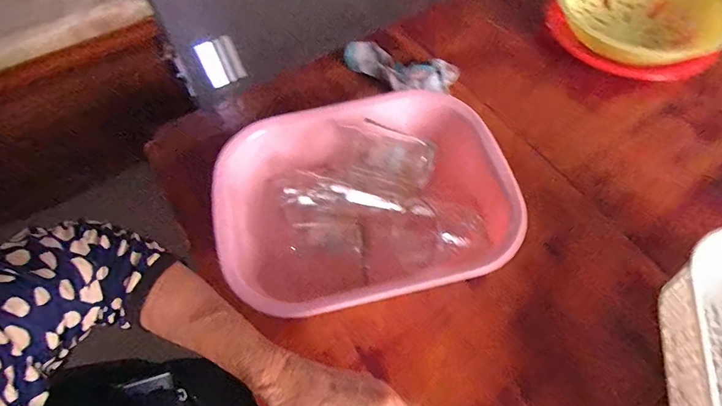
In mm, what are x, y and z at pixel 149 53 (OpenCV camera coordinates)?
(-547, -387, 1033)

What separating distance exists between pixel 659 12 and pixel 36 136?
1.437 meters

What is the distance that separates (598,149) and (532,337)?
298 mm

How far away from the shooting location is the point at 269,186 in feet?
1.644

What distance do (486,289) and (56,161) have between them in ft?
4.190

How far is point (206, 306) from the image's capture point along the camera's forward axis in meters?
0.285

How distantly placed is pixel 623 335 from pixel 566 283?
7.4 centimetres

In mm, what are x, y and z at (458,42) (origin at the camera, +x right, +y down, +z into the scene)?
(172, -282, 701)

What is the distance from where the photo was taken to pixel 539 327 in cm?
44.8

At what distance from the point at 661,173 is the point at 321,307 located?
49.4 cm

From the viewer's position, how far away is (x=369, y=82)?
2.166ft

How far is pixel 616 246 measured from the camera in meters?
0.478

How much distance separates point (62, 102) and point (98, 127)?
6.11 inches

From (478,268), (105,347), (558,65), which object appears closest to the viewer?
(478,268)

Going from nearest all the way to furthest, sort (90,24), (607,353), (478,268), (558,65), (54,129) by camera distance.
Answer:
(478,268)
(607,353)
(558,65)
(90,24)
(54,129)

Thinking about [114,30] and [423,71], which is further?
[114,30]

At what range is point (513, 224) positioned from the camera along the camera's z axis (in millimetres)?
390

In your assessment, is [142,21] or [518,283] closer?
[518,283]

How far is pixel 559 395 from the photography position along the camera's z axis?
412mm

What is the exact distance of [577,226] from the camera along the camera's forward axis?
1.633 ft

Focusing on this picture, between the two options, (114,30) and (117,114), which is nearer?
(114,30)

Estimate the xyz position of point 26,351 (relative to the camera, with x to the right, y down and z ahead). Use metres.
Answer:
(-0.192, 0.085, 0.229)

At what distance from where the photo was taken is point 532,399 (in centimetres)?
41.4
